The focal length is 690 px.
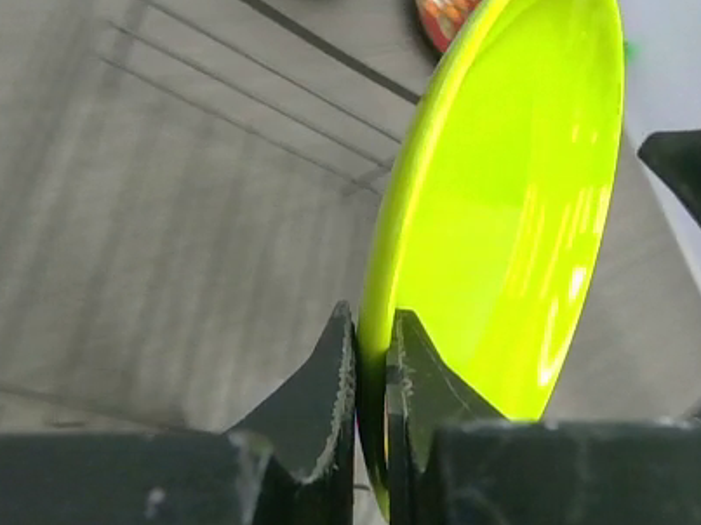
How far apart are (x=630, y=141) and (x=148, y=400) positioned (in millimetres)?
554

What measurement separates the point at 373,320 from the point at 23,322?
314mm

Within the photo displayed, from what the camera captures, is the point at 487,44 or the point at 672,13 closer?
the point at 487,44

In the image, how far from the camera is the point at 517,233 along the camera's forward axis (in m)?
0.221

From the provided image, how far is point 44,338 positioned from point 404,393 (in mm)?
331

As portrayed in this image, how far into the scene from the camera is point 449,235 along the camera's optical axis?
7.51 inches

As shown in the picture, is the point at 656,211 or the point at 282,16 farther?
the point at 656,211

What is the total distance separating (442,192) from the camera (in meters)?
0.182

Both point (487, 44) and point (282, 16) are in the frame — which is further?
point (282, 16)

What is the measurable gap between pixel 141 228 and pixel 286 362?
121 mm

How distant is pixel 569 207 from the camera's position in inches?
8.84

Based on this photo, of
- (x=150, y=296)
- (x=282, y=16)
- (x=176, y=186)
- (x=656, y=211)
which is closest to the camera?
(x=150, y=296)

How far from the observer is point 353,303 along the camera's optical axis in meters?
0.474

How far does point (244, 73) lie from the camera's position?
49.2cm

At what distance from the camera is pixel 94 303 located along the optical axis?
0.395 meters

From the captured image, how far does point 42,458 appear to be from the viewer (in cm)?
3.5

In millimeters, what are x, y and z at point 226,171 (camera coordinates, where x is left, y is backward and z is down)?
(82, -460, -61)

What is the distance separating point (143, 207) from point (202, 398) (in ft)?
0.399

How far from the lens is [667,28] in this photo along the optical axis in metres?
0.713

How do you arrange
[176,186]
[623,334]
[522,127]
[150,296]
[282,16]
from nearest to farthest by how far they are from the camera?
[522,127], [150,296], [176,186], [282,16], [623,334]

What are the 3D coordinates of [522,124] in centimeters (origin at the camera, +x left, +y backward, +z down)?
(-5.2, -20.3, -4.2)

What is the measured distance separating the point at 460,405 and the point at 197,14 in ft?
1.514

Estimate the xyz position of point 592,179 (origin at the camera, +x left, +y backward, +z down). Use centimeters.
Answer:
(-8.1, -22.2, -2.8)
